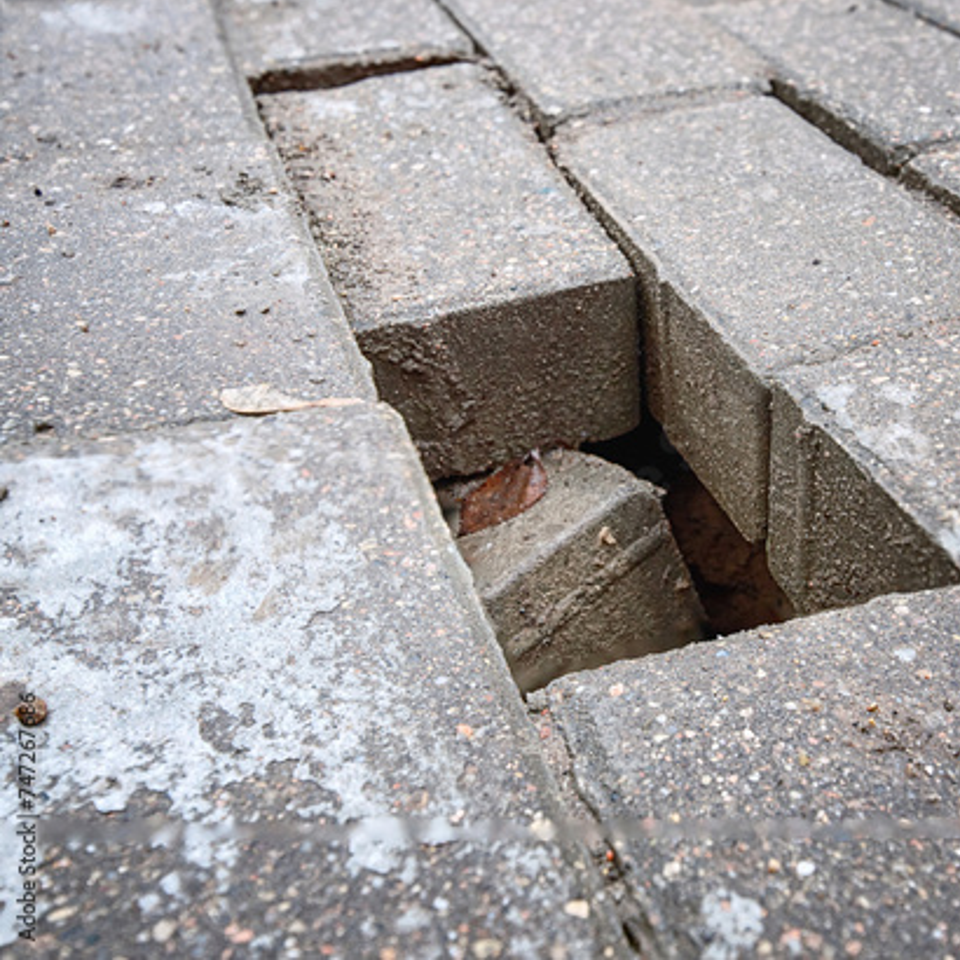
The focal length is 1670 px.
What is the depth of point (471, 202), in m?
0.57
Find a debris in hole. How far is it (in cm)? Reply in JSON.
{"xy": [584, 574], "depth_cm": 54.7}
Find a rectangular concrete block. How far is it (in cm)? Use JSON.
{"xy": [769, 268], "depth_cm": 52.4}
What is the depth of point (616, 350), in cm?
54.9
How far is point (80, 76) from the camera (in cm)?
64.7
